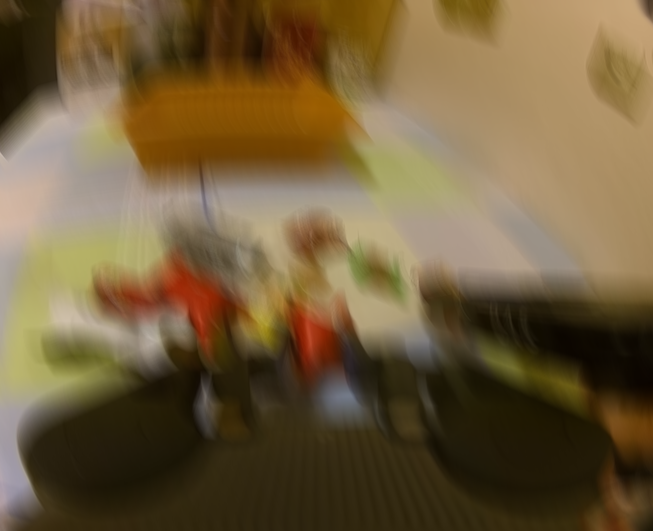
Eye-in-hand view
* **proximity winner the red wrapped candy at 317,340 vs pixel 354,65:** red wrapped candy at 317,340
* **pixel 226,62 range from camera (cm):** 47.4
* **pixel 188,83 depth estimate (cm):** 37.1
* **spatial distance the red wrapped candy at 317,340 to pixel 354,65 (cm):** 62.3
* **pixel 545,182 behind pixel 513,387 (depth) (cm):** 31.1
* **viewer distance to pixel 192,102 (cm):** 39.1
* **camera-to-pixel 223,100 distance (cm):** 40.4
